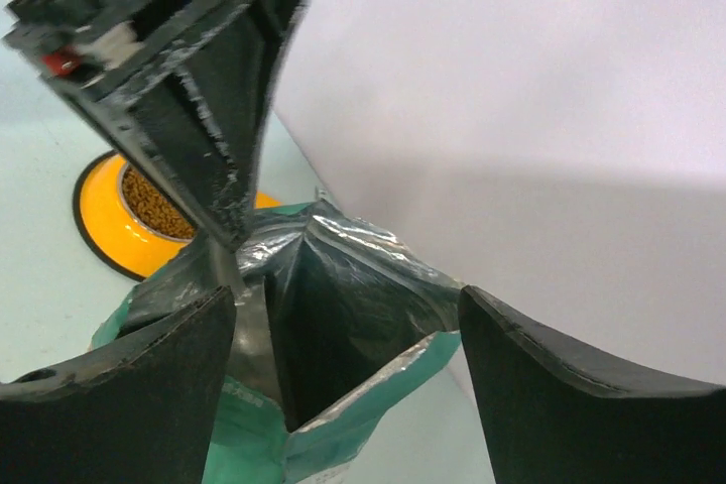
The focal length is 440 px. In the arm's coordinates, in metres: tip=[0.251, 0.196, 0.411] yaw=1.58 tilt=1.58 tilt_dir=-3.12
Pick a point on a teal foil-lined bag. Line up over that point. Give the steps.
Teal foil-lined bag: pixel (346, 325)
Going straight down, the gripper lands at: (257, 359)
Offset right in the image: about 0.051 m
Offset up in the image: about 0.038 m
Image right, in the arm's axes = (cos(yaw), sin(yaw)) = (cos(1.58), sin(1.58)) = (-0.009, 1.000)
Image up, in the arm's axes = (-sin(yaw), cos(yaw)) = (-1.000, -0.009)
Move = offset right * image right + offset up * image up = 0.051 * (-0.009, 1.000) + 0.038 * (-1.000, -0.009) = (-0.038, 0.051) m
New position = tip + move = (0.251, 0.196) + (-0.038, 0.051) = (0.213, 0.247) m
Length of the move = sqrt((-0.038)^2 + 0.051^2) = 0.064 m
Already lined up (within 0.02 m)? 0.064 >= 0.02, so no
